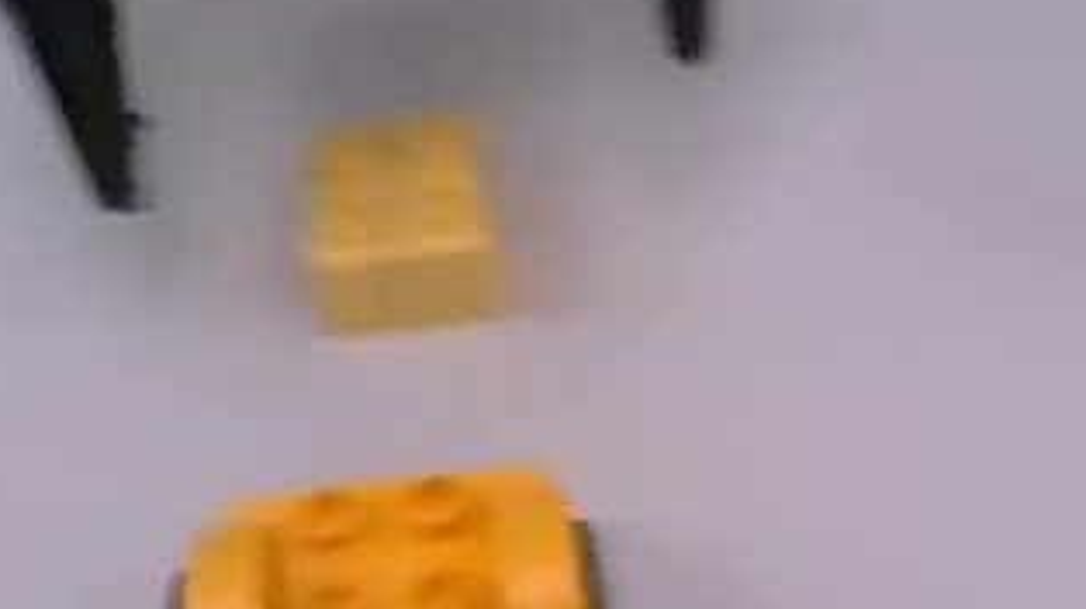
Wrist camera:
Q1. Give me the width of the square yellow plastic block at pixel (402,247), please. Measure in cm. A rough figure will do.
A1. 3 centimeters.

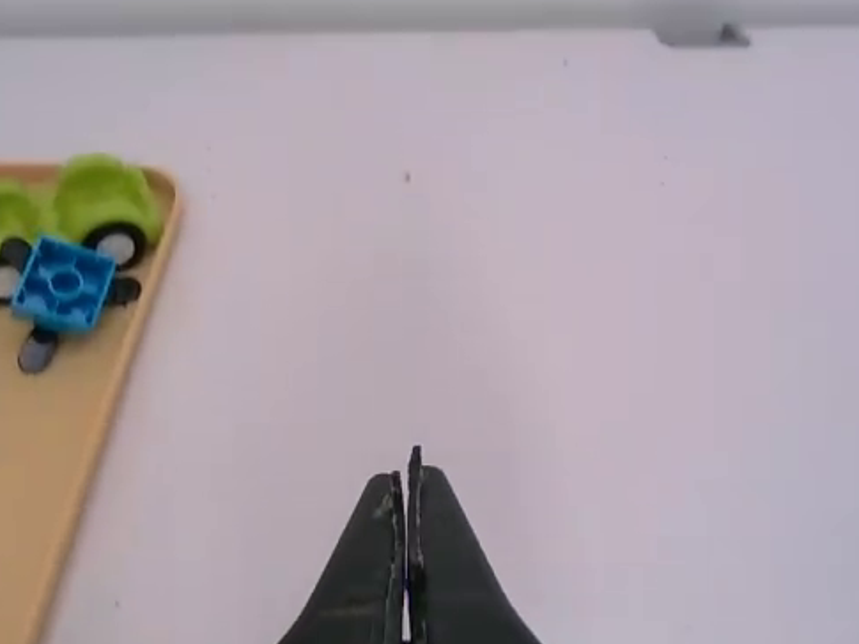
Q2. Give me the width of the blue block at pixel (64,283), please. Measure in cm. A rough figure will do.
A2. 3 centimeters.

